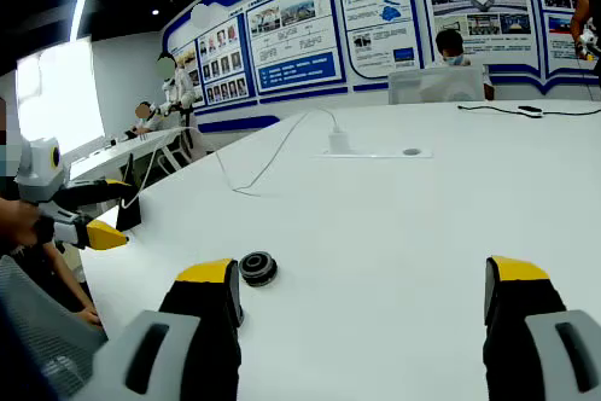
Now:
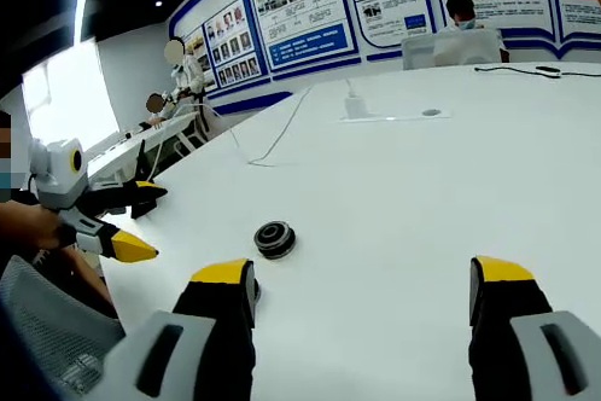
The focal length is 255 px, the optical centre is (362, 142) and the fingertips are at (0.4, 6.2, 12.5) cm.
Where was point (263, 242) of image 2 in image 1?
[247, 270]
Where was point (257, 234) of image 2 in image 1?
[242, 263]
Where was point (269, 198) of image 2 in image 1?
[252, 227]
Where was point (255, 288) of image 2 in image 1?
[239, 304]
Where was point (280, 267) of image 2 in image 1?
[263, 295]
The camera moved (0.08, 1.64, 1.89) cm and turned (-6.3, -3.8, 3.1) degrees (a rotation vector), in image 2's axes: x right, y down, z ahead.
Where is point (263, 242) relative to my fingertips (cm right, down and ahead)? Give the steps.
Same point in image 1: (247, 270)
Lens distortion: too large to triangulate
Depth by eye ≈ 23.0 cm
Right of the camera ≈ -9.9 cm
Down from the camera ≈ 10.1 cm
From the fingertips = (right, down, depth) - fingertips = (-9.9, 10.1, 23.0) - (0.4, 6.2, 12.5) = (-10.3, 3.9, 10.5) cm
If I closed now, would that point be between the fingertips? no
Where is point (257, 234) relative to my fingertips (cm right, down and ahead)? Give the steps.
Same point in image 1: (242, 263)
Lens distortion: too large to triangulate
Depth by eye ≈ 24.2 cm
Right of the camera ≈ -11.1 cm
Down from the camera ≈ 9.8 cm
From the fingertips = (right, down, depth) - fingertips = (-11.1, 9.8, 24.2) - (0.4, 6.2, 12.5) = (-11.5, 3.6, 11.7) cm
If I closed now, would that point be between the fingertips? no
